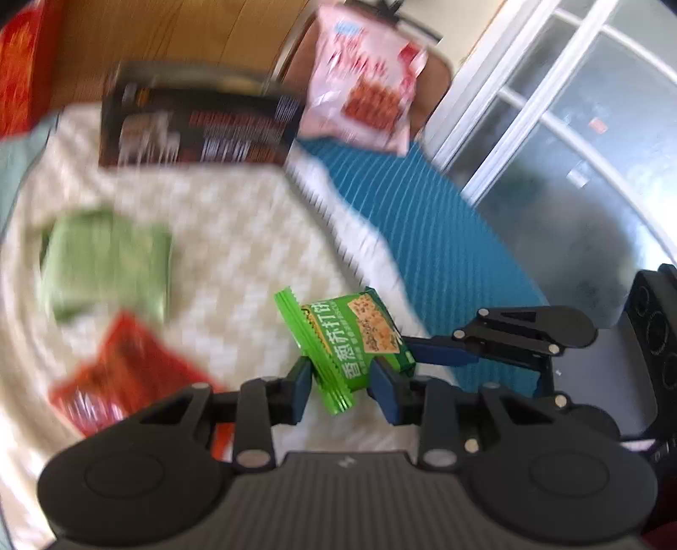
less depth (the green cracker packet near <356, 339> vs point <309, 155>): The green cracker packet near <356, 339>
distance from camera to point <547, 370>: 16 cm
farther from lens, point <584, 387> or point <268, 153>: Point <268, 153>
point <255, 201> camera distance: 27 cm
